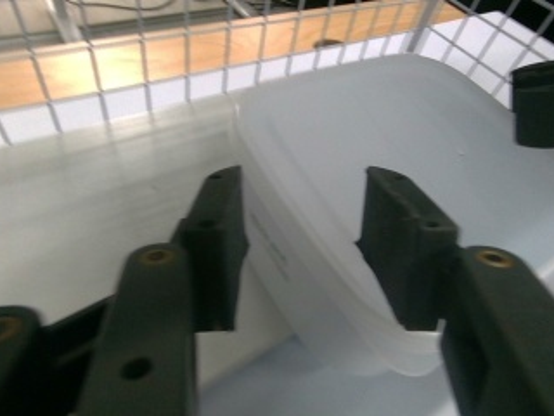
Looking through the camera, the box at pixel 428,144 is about 15 centimetres away.
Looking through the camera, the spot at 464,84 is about 18 centimetres away.
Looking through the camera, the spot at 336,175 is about 13 centimetres away.
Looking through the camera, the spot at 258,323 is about 16 centimetres away.
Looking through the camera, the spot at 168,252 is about 8 centimetres away.
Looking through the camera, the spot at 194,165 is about 21 centimetres away.
